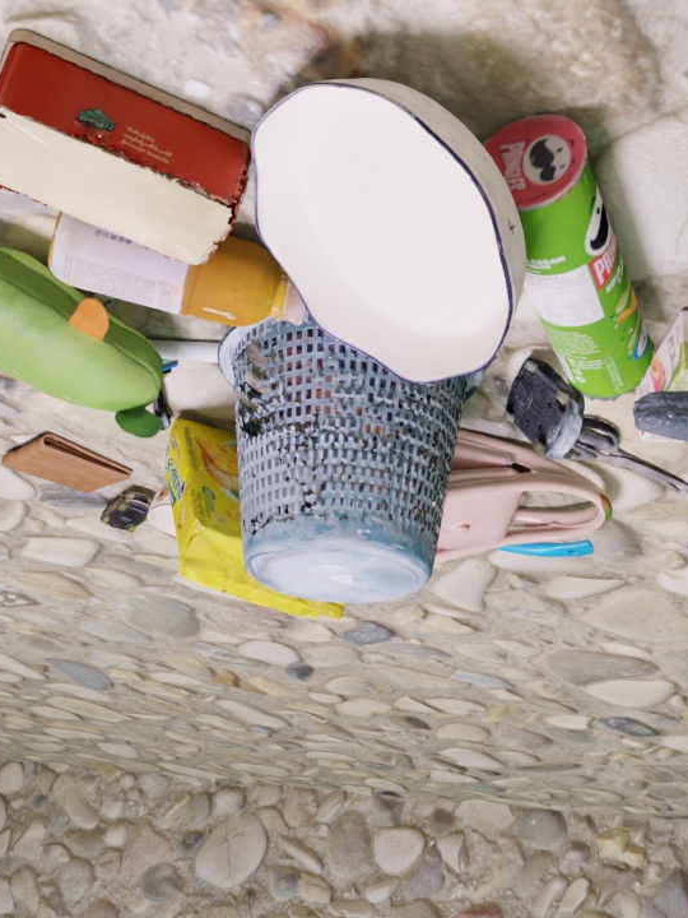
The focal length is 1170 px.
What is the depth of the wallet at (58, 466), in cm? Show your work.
Edges: (14, 446), (123, 481)
Actual size ≈ 12.7 cm
Size in pixels = sqrt((123 - 14)^2 + (481 - 446)^2) = 114 px
Depth = focal length * actual size / size in pixels = 1170 * 12.7 / 114 = 130.3 cm
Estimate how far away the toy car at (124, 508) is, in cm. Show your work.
Edges: (136, 485), (120, 530)
Actual size ≈ 5.6 cm
Size in pixels = sqrt((136 - 120)^2 + (530 - 485)^2) = 48 px
Depth = focal length * actual size / size in pixels = 1170 * 5.6 / 48 = 136.5 cm
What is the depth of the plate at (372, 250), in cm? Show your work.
Edges: (391, 81), (393, 373)
Actual size ≈ 18.2 cm
Size in pixels = sqrt((393 - 391)^2 + (373 - 81)^2) = 292 px
Depth = focal length * actual size / size in pixels = 1170 * 18.2 / 292 = 72.9 cm
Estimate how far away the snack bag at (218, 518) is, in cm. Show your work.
Edges: (180, 418), (309, 617)
Actual size ≈ 22.4 cm
Size in pixels = sqrt((309 - 180)^2 + (617 - 418)^2) = 237 px
Depth = focal length * actual size / size in pixels = 1170 * 22.4 / 237 = 110.6 cm
